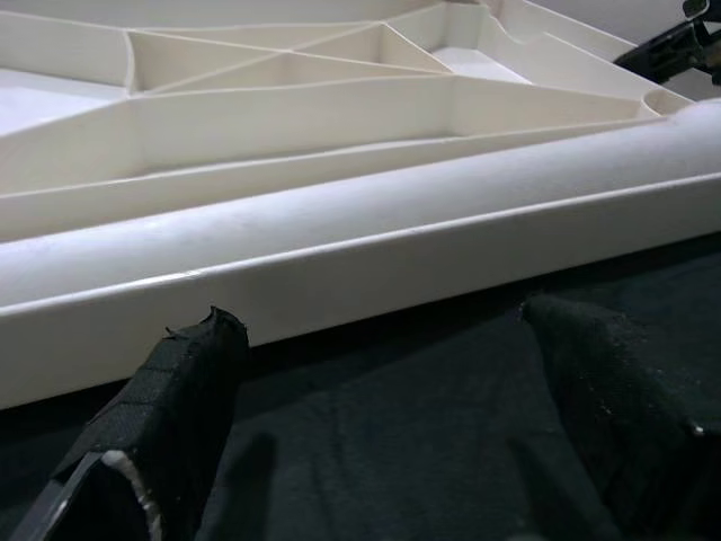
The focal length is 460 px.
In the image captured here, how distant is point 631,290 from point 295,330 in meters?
0.13

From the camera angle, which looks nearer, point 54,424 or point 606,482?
point 606,482

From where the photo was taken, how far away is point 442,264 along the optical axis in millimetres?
146

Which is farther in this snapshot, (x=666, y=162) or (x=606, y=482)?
(x=666, y=162)

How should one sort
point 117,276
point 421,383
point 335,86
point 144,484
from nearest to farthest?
point 144,484
point 117,276
point 421,383
point 335,86

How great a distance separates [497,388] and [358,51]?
247mm

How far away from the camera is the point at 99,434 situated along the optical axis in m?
0.06

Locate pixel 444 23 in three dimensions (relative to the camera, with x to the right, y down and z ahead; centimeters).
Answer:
(6.6, -19.8, 36.6)

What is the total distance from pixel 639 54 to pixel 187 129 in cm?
26.0

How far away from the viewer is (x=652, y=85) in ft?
0.80

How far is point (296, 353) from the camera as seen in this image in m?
0.15

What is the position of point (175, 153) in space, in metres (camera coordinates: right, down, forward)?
(-0.088, -0.055, 0.217)

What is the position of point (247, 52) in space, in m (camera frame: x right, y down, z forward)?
(-0.065, -0.124, 0.259)

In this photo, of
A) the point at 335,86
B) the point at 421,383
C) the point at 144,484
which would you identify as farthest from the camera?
the point at 335,86

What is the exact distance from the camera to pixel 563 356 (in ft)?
0.28

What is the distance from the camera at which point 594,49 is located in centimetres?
30.1

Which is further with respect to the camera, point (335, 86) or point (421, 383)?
point (335, 86)

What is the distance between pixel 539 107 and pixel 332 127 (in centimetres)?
11.0

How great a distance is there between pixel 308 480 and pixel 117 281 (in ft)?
0.23

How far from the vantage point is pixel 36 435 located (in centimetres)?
12.5

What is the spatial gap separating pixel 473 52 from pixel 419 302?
0.30 m

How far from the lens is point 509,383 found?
0.15m

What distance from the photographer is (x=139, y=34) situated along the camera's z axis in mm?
260
